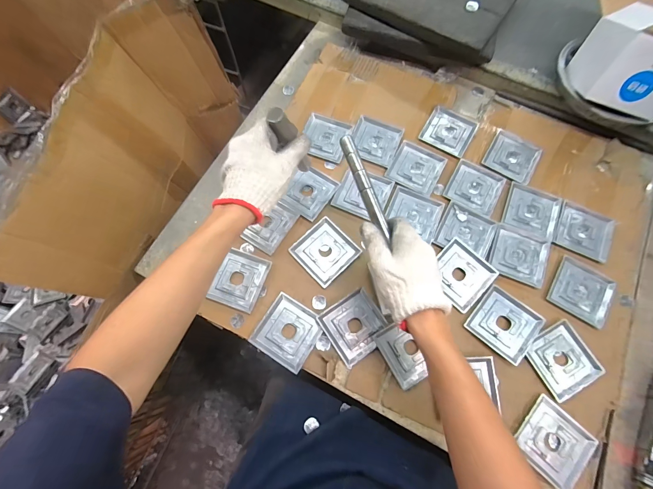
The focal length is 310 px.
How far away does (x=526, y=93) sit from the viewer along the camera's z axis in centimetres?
62.7

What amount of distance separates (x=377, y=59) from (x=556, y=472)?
776 millimetres

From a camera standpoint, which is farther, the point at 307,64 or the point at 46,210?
the point at 307,64

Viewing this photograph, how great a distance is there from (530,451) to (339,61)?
75.7 centimetres

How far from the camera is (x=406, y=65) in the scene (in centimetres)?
66.4

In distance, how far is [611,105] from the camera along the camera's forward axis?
53.6 centimetres

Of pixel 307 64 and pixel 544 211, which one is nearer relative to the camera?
pixel 544 211

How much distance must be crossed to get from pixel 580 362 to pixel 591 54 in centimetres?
53.5

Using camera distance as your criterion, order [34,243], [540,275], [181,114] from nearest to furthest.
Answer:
1. [34,243]
2. [540,275]
3. [181,114]

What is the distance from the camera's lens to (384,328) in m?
0.480

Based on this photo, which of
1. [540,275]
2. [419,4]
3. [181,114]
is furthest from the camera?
[181,114]

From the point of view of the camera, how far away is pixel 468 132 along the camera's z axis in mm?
603

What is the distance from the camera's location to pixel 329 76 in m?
0.645

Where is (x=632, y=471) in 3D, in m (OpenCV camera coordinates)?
(0.416, 0.309, 0.420)

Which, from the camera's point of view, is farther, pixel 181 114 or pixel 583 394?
pixel 181 114

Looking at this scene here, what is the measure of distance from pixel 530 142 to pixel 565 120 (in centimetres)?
8.9

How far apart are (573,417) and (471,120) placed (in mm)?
533

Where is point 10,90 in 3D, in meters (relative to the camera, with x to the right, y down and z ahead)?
(-1.001, -0.487, 0.980)

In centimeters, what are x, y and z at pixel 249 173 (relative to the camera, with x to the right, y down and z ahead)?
(-9.4, -8.7, 37.9)

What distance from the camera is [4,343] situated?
2.837ft

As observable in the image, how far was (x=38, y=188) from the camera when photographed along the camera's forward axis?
0.440 meters

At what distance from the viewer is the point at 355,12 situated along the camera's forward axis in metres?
0.625

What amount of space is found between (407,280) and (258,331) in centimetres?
25.8
